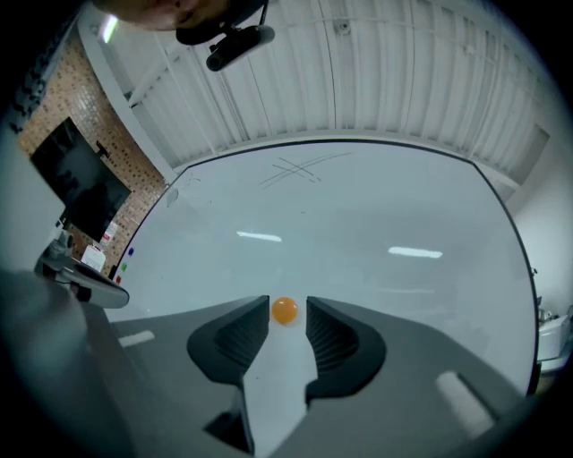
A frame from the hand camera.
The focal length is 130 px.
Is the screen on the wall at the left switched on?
No, it's dark.

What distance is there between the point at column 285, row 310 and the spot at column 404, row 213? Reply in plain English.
Around 224 millimetres.

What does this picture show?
A fisheye view of a black two-fingered gripper with a small round orange object between its fingertips, in front of a large whiteboard in a room with a white ribbed ceiling.

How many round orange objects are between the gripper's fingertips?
Just one.

